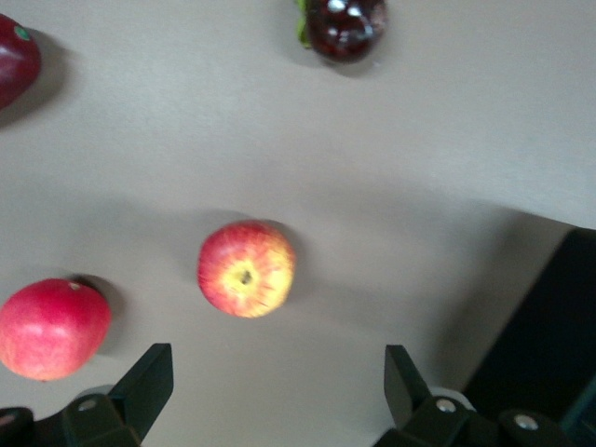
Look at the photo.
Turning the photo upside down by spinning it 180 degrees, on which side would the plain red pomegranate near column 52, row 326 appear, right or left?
right

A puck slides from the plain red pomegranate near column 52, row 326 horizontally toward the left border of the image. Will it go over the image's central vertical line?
no

